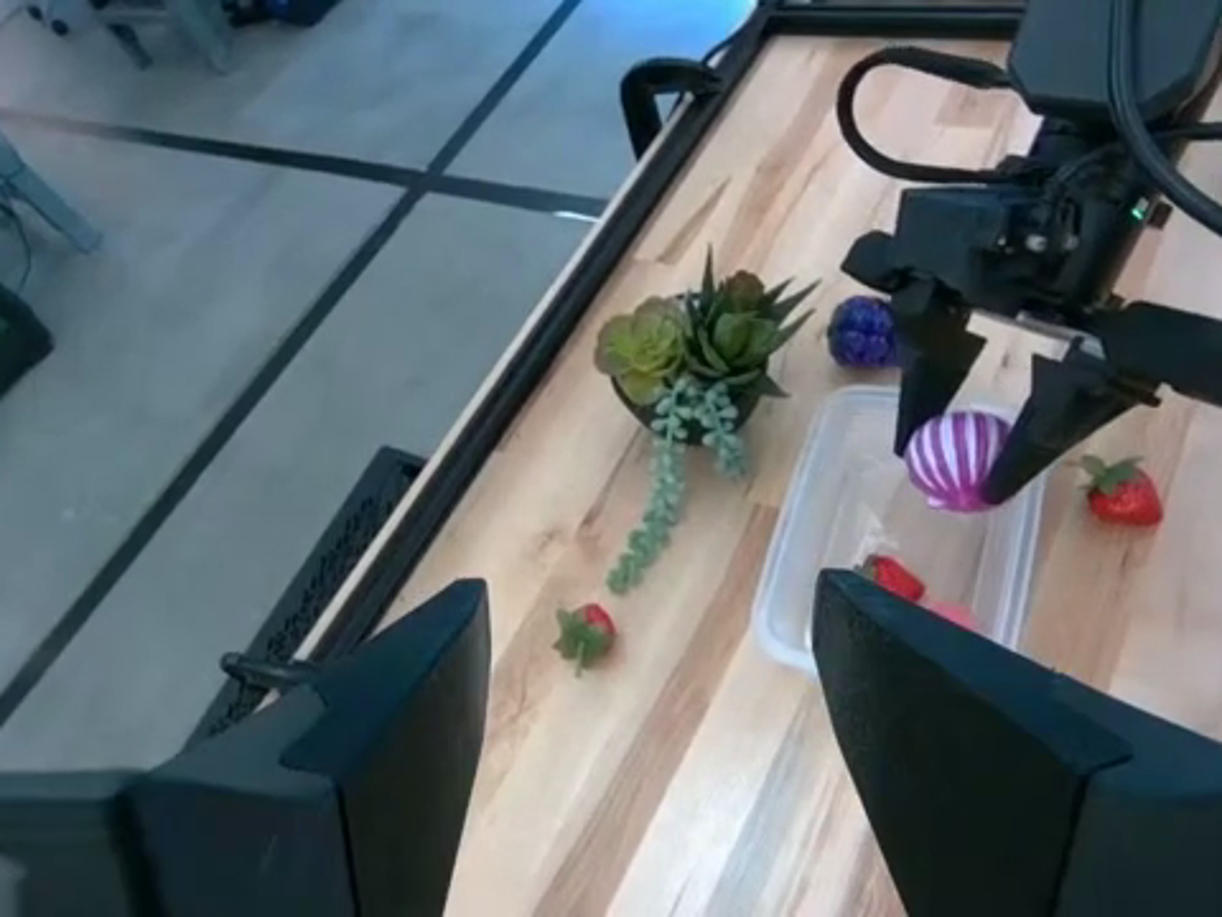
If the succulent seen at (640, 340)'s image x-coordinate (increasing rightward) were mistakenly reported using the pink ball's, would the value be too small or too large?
Too large
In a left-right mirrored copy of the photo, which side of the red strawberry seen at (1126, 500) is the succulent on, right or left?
Right
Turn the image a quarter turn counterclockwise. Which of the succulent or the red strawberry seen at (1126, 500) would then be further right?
The red strawberry
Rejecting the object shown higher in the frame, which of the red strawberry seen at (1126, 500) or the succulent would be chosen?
The red strawberry
